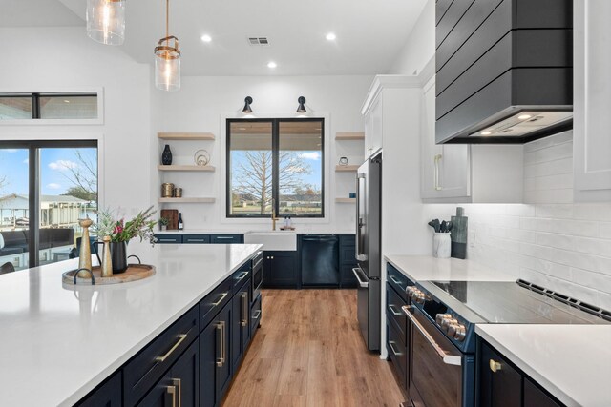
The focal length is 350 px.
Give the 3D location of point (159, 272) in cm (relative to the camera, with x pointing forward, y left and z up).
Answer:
(209, 87, -41)

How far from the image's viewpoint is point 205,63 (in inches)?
205

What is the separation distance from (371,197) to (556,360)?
200 cm

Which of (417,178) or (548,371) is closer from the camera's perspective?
(548,371)

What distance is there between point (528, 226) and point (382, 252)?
3.76 ft

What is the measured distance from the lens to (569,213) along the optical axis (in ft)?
5.63

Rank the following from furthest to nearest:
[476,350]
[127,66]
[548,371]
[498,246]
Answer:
[127,66], [498,246], [476,350], [548,371]

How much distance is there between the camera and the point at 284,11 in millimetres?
3758

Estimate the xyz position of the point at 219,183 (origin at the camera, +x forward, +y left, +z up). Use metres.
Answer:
(5.73, 1.42, 0.33)

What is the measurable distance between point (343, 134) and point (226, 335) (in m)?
3.89

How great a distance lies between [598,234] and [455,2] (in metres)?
1.33

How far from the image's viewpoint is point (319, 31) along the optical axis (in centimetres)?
420

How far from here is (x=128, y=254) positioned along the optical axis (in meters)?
2.73

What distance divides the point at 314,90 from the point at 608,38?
4.97 m

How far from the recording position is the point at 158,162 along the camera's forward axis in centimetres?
555

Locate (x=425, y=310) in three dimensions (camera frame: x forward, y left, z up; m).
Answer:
(1.82, -0.62, -0.56)

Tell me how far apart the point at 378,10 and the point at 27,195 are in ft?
18.7

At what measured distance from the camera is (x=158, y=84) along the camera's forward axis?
8.59 feet

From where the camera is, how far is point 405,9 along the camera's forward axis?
364 cm

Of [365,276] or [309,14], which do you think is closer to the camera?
[365,276]

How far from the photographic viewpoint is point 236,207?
19.1 feet

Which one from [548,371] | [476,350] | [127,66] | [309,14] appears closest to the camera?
[548,371]

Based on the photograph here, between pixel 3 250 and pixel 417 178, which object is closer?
pixel 417 178
